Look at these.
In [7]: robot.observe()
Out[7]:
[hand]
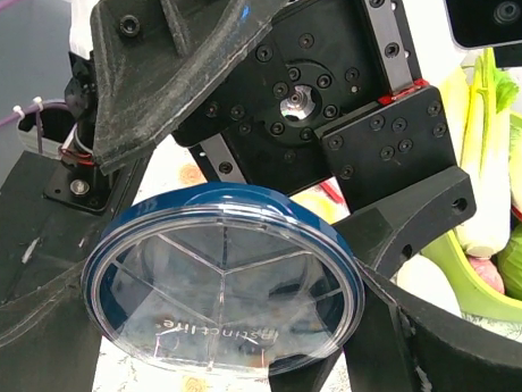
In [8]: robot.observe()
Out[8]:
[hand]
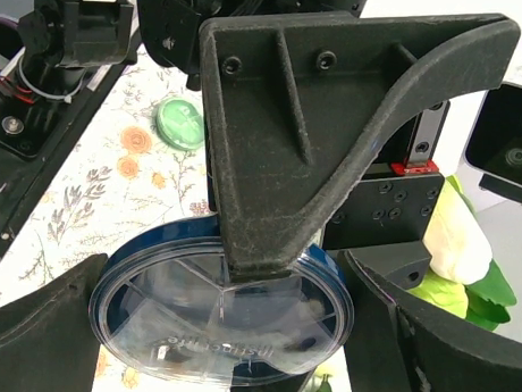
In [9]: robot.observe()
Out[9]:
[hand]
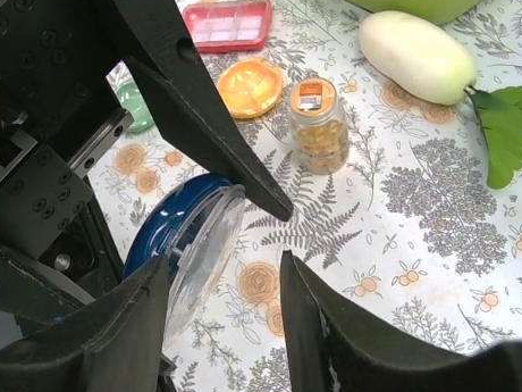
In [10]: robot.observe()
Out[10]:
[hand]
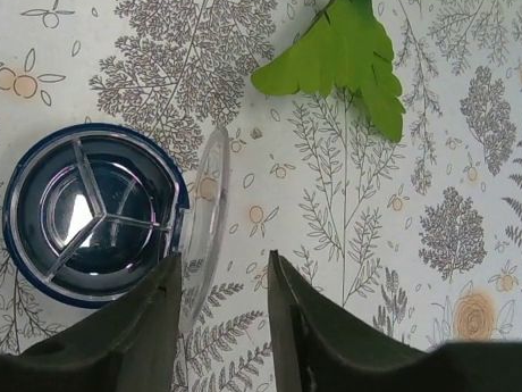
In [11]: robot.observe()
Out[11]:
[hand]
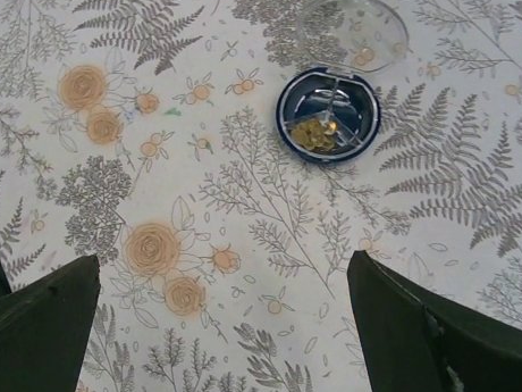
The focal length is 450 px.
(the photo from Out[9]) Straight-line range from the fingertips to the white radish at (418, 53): 343 mm.
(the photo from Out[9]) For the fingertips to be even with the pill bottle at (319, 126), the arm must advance 207 mm.
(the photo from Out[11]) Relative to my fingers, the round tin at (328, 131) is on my right.
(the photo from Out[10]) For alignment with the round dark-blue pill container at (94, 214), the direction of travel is left.
